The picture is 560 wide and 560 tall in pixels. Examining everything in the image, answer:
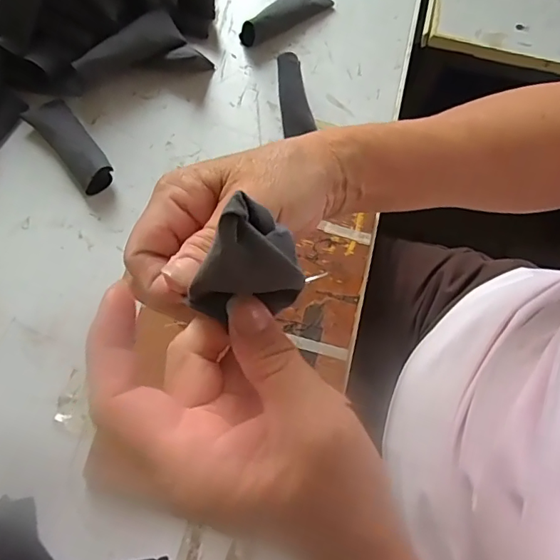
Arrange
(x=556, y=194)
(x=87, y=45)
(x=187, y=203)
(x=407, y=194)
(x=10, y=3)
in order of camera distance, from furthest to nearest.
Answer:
1. (x=87, y=45)
2. (x=10, y=3)
3. (x=556, y=194)
4. (x=407, y=194)
5. (x=187, y=203)

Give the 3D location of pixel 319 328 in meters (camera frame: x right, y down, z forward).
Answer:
(0.034, 0.040, 0.416)

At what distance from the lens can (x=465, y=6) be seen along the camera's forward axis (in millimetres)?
507

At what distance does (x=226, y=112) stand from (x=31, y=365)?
0.291 meters

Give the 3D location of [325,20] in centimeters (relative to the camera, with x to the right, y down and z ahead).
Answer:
(5.0, -27.9, 49.8)

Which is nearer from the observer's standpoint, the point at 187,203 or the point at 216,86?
the point at 187,203

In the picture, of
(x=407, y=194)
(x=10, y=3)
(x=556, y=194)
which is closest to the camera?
(x=407, y=194)

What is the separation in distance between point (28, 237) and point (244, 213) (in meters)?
0.367

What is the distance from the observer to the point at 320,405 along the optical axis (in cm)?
16.1

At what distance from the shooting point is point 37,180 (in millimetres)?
454

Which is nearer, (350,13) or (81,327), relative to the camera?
(81,327)

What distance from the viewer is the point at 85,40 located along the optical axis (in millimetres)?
449

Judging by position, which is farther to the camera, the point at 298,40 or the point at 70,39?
the point at 298,40

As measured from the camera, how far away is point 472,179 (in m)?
0.276

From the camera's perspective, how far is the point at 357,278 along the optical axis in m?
0.428

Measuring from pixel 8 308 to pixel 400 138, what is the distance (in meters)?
0.359

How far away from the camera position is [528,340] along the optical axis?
0.323 m

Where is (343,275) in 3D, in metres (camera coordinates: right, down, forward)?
(0.056, -0.005, 0.428)

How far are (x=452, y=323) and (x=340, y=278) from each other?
0.101 meters

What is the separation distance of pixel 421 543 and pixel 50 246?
382 millimetres

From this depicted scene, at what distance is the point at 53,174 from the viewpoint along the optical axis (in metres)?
0.455

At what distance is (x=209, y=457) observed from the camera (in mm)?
156

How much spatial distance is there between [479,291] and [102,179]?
1.171 ft
